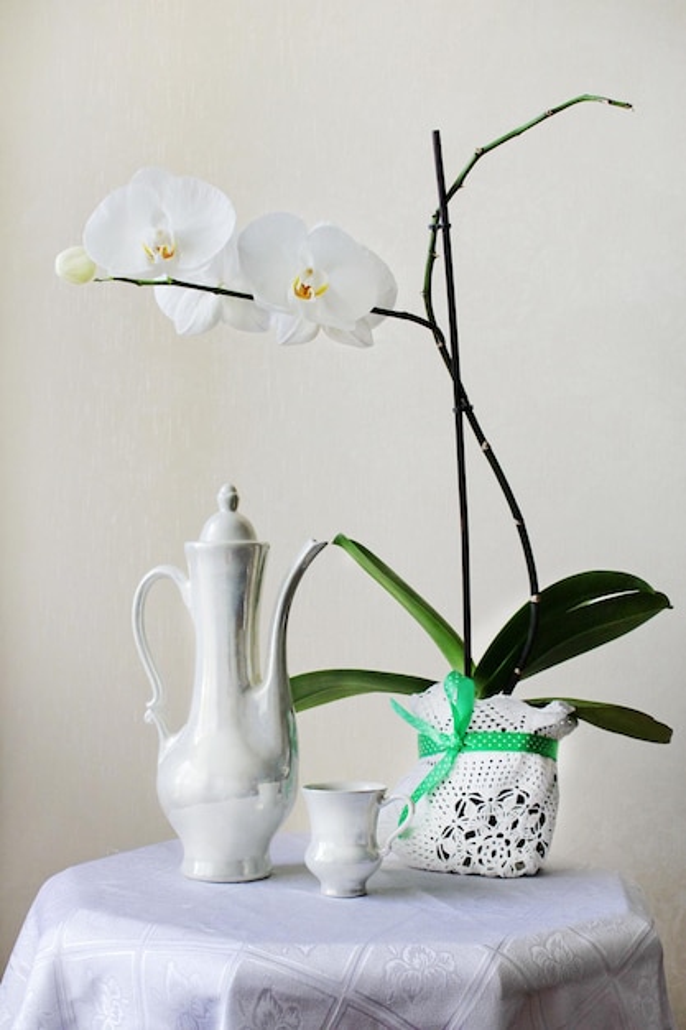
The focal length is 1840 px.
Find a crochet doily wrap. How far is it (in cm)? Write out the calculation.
Location: (481, 782)
Opposite edges: (469, 872), (494, 696)
Size in pixels = √((494 - 469)² + (872 - 696)²) = 178 px
True size ≈ 12.4 cm
Distance from the camera = focal length × true size / size in pixels = 1840 × 12.4 / 178 = 128.2 cm
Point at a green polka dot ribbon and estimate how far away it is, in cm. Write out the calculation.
Location: (464, 737)
Opposite edges: (393, 709), (556, 741)
Size in pixels = √((556 - 393)² + (741 - 709)²) = 166 px
True size ≈ 11.7 cm
Distance from the camera = focal length × true size / size in pixels = 1840 × 11.7 / 166 = 129.7 cm
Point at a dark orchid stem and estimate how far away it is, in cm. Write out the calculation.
Location: (463, 395)
Opposite edges: (497, 139), (507, 691)
Size in pixels = √((507 - 497)² + (691 - 139)²) = 552 px
True size ≈ 40.3 cm
Distance from the camera = focal length × true size / size in pixels = 1840 × 40.3 / 552 = 134.3 cm
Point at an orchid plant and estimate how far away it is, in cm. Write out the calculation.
Location: (347, 311)
Opposite edges: (155, 168), (658, 741)
Size in pixels = √((658 - 155)² + (741 - 168)²) = 762 px
True size ≈ 53.5 cm
Distance from the camera = focal length × true size / size in pixels = 1840 × 53.5 / 762 = 129.2 cm
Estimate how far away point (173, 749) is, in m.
1.252
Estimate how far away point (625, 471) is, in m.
1.722
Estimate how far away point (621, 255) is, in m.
1.737
